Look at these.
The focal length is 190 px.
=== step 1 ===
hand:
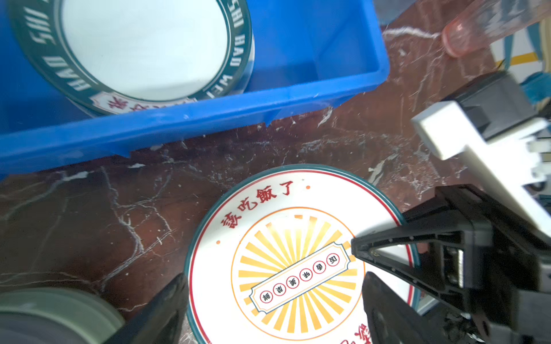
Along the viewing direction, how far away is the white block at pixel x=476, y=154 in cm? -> about 11.5 cm
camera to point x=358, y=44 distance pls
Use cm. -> about 19.4 cm
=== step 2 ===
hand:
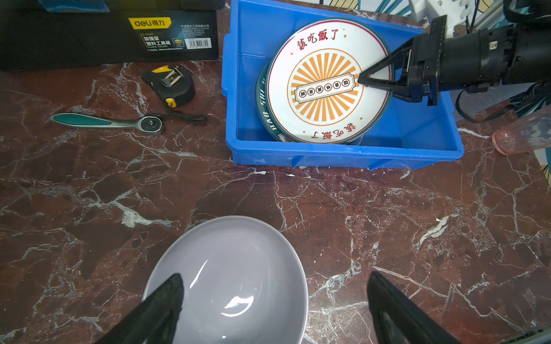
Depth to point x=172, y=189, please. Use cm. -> about 29.8 cm
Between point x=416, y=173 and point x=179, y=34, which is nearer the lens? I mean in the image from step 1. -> point x=179, y=34
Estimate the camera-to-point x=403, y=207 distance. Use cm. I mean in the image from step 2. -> about 36.7 cm
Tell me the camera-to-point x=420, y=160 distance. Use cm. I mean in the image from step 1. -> about 31.3 cm
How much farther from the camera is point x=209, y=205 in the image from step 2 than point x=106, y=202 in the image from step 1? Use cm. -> 10.2 cm
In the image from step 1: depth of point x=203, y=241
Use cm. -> about 15.3 cm
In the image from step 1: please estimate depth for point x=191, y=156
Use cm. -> about 22.5 cm
